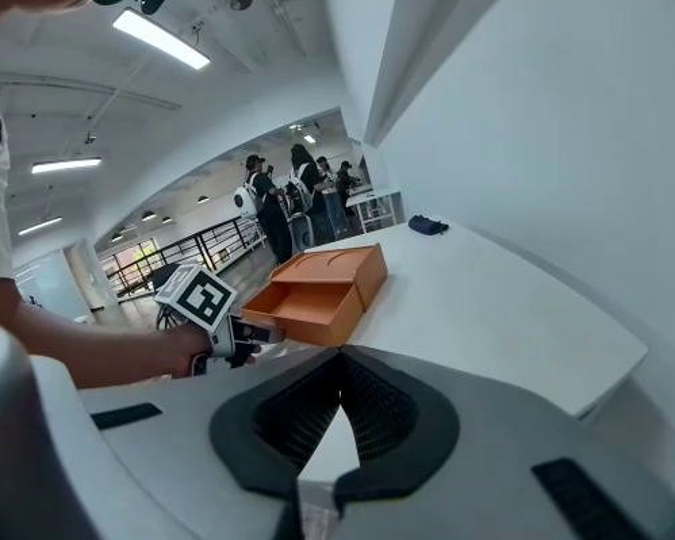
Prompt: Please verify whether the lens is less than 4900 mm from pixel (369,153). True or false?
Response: true

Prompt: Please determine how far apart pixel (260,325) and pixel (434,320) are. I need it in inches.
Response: about 10.9 in

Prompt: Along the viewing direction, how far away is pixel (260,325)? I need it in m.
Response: about 0.316 m

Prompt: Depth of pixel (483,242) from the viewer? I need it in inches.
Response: about 17.8 in

